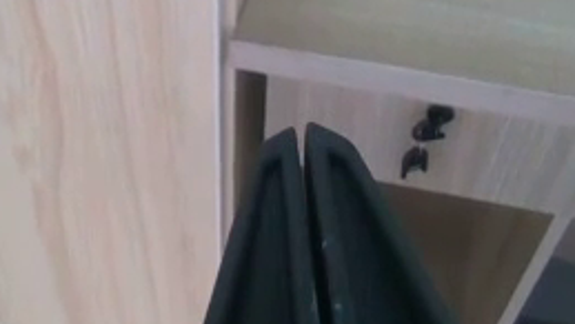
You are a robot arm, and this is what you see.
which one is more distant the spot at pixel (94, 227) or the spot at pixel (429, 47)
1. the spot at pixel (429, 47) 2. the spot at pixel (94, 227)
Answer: 2
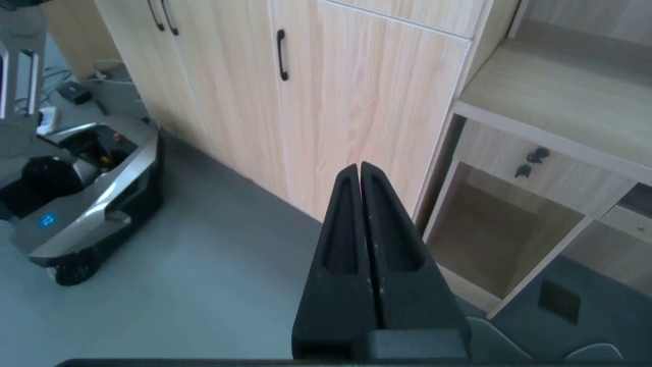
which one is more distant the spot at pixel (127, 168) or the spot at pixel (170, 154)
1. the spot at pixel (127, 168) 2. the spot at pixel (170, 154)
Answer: 2
